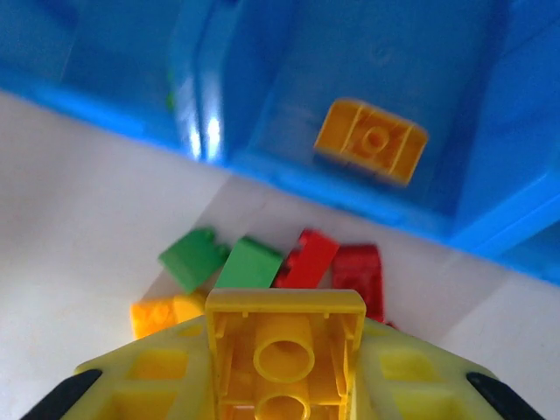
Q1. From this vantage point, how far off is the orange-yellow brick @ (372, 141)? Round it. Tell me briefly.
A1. 8 inches.

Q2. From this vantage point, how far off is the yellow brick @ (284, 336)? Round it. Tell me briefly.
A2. 3 inches.

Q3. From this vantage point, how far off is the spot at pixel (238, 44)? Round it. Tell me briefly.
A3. 6 inches.

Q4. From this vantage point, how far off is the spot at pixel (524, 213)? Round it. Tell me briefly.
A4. 6 inches.

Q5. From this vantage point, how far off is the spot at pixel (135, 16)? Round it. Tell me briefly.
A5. 10 inches.

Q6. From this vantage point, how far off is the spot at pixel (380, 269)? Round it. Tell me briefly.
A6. 9 inches.

